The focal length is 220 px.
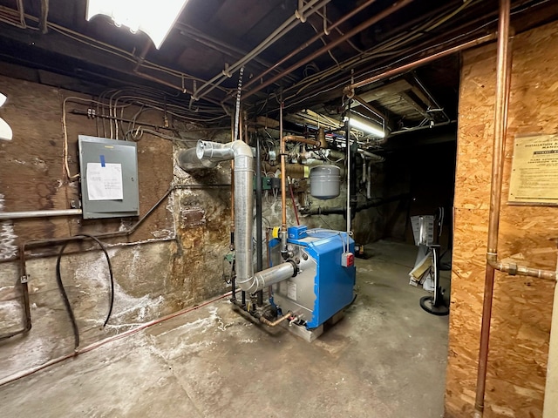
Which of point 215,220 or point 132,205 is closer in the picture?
point 132,205

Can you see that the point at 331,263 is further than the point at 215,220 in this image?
No

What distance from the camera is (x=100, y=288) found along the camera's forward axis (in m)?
2.12

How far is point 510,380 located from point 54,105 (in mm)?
3657

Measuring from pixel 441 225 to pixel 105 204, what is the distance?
406cm

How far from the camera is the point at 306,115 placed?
9.93 feet

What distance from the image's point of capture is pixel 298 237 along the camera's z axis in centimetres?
229

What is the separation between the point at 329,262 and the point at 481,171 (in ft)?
4.33

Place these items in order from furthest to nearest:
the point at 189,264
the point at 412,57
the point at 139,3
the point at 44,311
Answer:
the point at 189,264 > the point at 44,311 > the point at 412,57 > the point at 139,3

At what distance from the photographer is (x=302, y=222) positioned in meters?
4.10

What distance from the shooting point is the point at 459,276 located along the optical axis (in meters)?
1.32

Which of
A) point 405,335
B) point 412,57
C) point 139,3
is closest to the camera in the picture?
point 139,3

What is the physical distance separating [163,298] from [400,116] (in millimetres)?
4116

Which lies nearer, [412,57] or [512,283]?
[512,283]

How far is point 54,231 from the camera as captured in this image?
1.88 meters

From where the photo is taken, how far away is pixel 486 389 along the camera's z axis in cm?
126

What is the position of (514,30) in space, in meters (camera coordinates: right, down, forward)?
(1.17, -0.89, 1.10)

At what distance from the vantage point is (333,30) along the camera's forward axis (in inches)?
54.9

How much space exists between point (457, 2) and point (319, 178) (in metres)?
2.05

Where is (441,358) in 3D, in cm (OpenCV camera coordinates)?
(141, 130, 193)

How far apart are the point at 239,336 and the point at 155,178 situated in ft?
6.11

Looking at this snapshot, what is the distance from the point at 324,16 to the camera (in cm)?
123

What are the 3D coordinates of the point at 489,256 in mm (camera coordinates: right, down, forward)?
(1020, 230, 1075)
